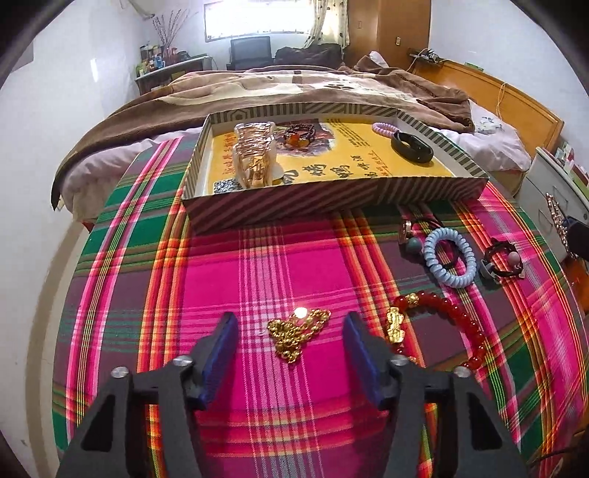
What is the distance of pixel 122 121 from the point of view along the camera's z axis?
43.0 cm

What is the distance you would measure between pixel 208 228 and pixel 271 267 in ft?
0.202

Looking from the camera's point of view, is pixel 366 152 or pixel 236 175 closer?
pixel 236 175

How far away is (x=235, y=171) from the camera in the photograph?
161mm

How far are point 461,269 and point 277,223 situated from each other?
0.157 metres

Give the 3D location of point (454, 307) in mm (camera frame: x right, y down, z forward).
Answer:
(109, 34, 120)

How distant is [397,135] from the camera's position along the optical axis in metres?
0.255

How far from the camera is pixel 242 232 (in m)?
0.169

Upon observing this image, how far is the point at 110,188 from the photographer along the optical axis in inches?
15.95

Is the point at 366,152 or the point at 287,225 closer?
the point at 287,225

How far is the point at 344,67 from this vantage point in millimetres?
1379

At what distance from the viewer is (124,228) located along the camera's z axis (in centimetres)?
17.7

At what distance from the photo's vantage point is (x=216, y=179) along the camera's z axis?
212mm

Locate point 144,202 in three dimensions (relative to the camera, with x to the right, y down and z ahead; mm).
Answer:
(-157, -58, 199)

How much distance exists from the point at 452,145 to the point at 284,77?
0.953 meters

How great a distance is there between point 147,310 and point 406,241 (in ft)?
0.625

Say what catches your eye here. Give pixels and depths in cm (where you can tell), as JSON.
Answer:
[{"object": "box", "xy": [331, 199], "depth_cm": 16.8}, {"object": "gold chain", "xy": [295, 331]}]

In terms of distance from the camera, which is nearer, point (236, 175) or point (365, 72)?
point (236, 175)
